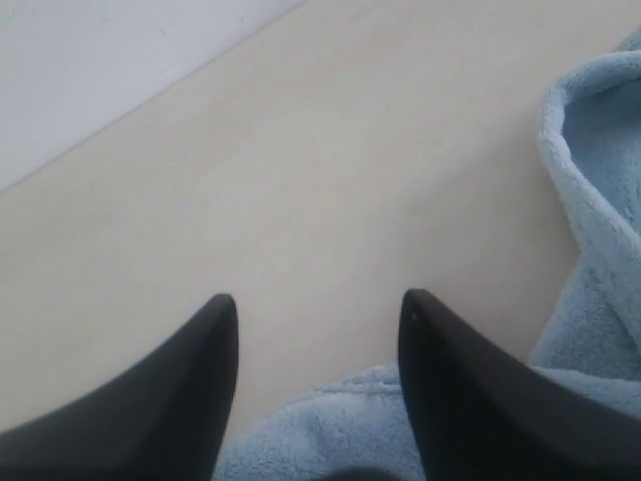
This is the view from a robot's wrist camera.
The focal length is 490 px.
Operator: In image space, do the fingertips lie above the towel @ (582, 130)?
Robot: No.
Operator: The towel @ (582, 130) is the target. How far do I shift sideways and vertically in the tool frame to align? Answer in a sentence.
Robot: The gripper should go 13.7 cm to the right and 2.3 cm up.
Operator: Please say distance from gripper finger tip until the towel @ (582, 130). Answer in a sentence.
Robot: That's about 21.2 cm.
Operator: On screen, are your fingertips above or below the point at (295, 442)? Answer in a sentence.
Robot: The fingertips appear above the point at (295, 442) in the photo.
